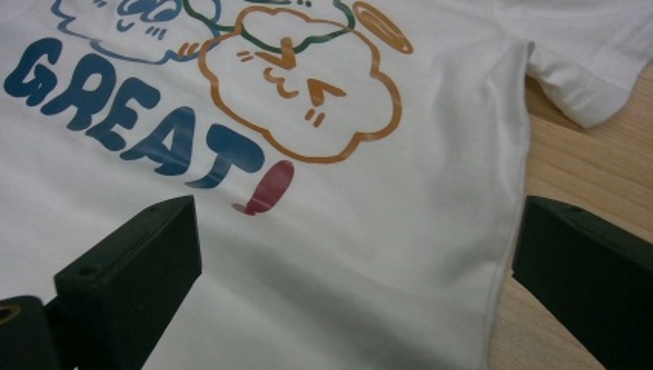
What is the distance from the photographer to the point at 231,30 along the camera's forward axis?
178mm

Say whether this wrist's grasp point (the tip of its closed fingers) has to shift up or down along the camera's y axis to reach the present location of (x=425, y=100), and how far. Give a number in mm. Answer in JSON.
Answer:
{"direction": "up", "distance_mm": 46}

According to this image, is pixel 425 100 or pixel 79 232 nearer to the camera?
pixel 79 232

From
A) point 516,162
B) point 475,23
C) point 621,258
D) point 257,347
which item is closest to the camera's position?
point 621,258

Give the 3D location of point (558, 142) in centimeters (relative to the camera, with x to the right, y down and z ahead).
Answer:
(10.1, -1.8, 14.5)

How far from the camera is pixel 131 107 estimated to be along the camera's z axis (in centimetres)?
15.5

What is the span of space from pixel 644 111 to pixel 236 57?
7.54 inches

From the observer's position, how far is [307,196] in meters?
0.135

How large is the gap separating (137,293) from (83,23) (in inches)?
7.87

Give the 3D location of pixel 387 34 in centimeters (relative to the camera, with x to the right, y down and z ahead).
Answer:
(3.3, -8.0, 17.8)

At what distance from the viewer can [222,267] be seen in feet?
0.406

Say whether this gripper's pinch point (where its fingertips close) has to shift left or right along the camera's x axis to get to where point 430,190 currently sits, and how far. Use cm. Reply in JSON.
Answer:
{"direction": "right", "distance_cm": 3.5}

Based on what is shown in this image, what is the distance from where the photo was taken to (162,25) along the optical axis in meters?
0.185

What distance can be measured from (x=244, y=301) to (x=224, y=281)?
0.41 inches

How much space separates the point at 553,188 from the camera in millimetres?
136

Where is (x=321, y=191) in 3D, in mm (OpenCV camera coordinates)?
(-2, 3, 137)

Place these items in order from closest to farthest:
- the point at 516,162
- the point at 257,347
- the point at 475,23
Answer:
the point at 257,347 → the point at 516,162 → the point at 475,23

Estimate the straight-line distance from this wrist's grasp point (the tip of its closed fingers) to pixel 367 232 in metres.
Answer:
0.025

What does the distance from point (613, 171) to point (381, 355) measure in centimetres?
12.1

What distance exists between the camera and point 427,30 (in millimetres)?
178

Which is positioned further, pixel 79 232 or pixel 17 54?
pixel 17 54

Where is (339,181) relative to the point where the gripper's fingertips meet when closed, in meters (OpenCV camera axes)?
(-0.003, -0.008, 0.027)

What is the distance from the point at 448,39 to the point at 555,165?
8.3 cm

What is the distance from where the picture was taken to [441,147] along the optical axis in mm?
147

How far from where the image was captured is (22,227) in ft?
0.433

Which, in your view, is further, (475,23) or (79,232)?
(475,23)

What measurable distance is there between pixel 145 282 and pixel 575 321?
0.088m
